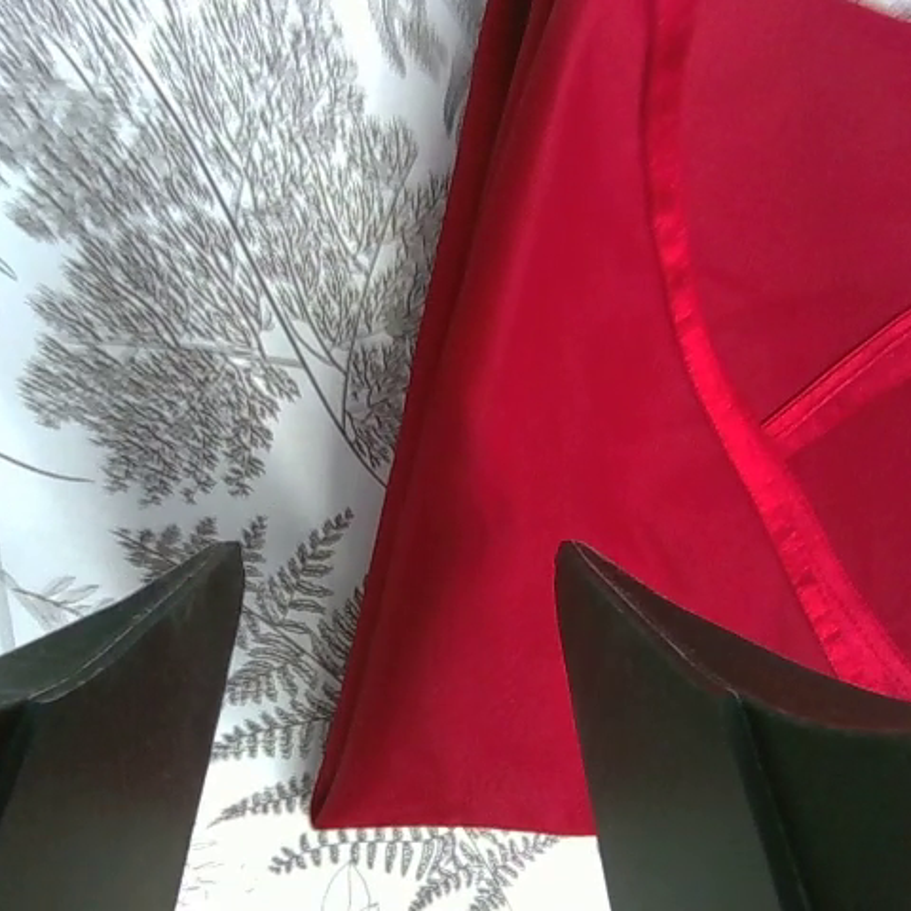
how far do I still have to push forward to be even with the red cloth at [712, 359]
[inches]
2.5 inches

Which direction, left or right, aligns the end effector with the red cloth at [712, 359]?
Right

